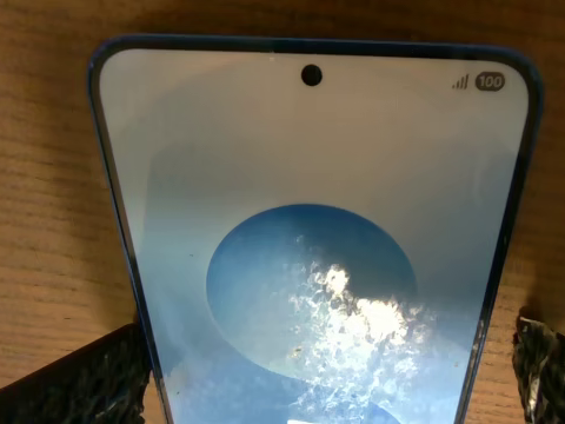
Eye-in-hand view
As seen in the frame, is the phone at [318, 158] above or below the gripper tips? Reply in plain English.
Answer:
In the frame, the phone at [318, 158] is above the gripper tips.
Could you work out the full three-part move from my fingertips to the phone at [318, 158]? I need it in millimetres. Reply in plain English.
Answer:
Move the gripper 3 mm left, 51 mm up and 6 mm back.
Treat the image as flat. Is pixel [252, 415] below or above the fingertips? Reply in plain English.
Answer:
In the image, pixel [252, 415] is below the fingertips.
